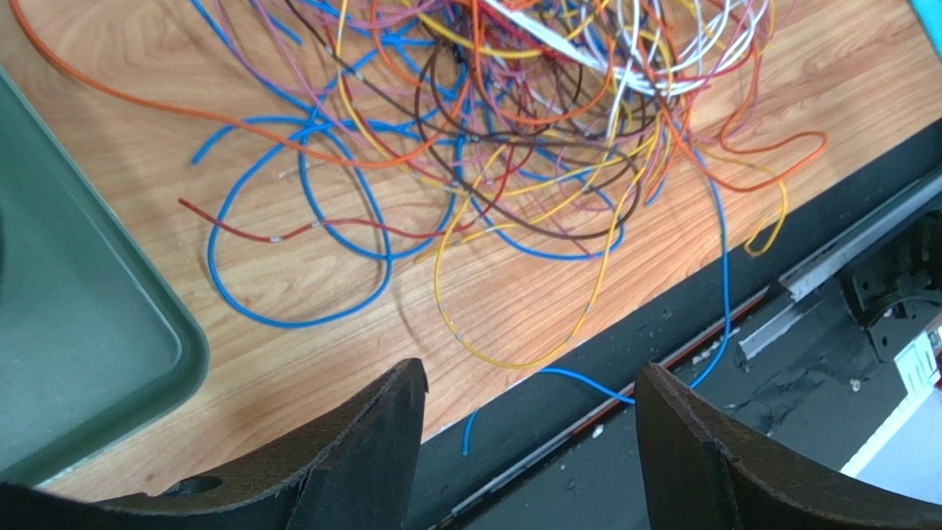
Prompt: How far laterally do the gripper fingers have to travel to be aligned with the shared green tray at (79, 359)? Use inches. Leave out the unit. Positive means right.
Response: -5.7

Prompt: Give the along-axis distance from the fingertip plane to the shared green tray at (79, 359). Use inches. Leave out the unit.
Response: 1.0

